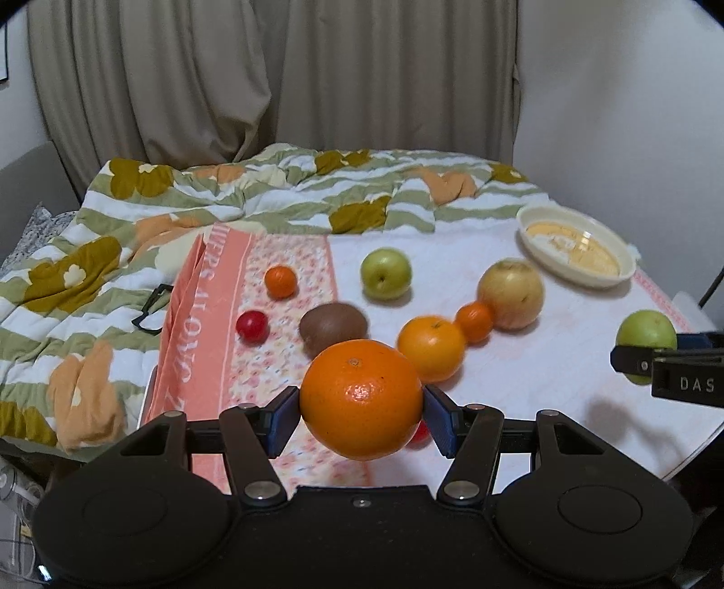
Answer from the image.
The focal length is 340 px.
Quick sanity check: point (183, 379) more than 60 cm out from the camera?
no
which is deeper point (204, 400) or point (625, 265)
point (625, 265)
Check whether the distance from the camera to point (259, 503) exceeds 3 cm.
yes
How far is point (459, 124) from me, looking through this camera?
~140.0 cm
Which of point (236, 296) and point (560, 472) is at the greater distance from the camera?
point (236, 296)
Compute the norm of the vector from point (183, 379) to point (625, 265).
~58.5 cm
